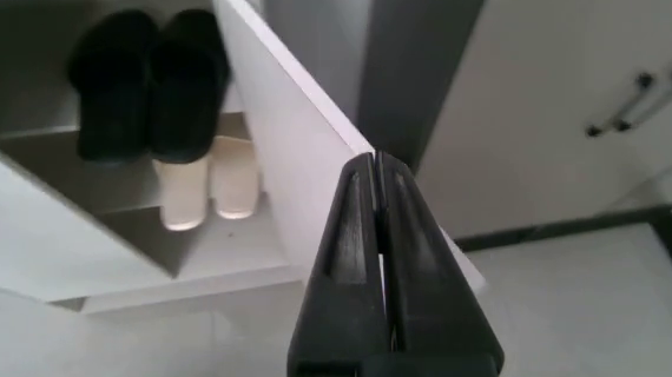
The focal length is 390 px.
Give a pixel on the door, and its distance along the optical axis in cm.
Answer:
(291, 129), 29.2 cm

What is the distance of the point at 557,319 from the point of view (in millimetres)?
1070

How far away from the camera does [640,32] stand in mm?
430

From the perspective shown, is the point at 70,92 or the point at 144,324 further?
the point at 144,324

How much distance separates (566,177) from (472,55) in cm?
50.4

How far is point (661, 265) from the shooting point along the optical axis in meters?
1.140

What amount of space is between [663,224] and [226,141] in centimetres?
132.5

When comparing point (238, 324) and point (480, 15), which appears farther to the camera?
point (238, 324)

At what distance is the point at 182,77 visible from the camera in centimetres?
51.2

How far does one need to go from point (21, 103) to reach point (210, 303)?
674mm

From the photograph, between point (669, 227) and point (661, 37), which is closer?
point (661, 37)

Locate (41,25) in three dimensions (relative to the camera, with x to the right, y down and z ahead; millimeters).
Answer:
(-421, -234, 561)

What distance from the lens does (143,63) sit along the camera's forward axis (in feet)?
1.634

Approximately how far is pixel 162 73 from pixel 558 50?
483mm

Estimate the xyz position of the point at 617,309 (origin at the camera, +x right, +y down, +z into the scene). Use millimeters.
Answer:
(813, 350, 1091)

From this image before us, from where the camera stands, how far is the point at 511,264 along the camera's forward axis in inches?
44.08

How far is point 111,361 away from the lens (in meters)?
0.966

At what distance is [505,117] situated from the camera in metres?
0.522
